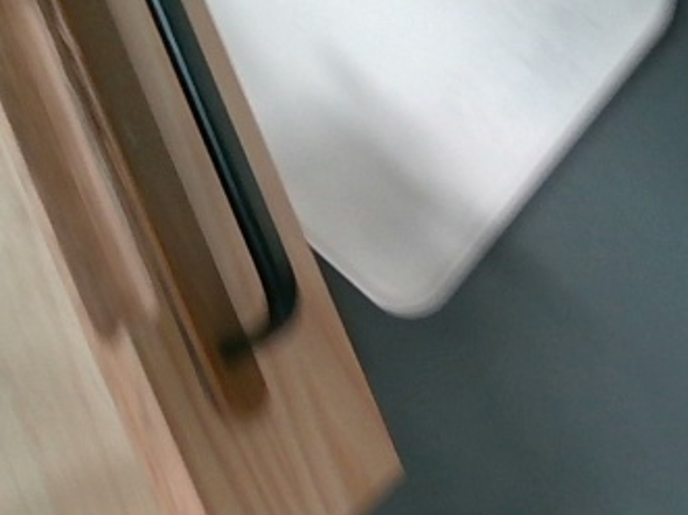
the surface at (344, 401) range from camera - 27.1 cm
the surface at (483, 167) rearward offset from the surface at (206, 403) - 29.8 cm
the surface at (668, 403) observed depth - 46.6 cm
lens-to-surface at (129, 19) distance - 22.2 cm
closer to camera (the surface at (150, 337) vs the surface at (574, 127)) - The surface at (150, 337)
straight-line distance the surface at (668, 403) to the surface at (129, 19) - 38.3 cm
